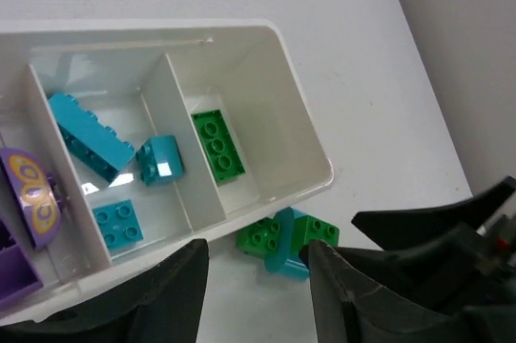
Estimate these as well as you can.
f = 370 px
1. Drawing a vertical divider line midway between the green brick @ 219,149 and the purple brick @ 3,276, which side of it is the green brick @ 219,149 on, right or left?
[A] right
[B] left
A
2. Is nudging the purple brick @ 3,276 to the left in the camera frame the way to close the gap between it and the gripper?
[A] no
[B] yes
A
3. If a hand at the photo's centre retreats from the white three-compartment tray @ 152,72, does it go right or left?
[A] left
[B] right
B
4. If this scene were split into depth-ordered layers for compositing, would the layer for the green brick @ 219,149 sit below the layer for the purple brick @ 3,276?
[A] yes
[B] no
A
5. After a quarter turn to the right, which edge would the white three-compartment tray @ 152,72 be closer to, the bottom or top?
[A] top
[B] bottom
A
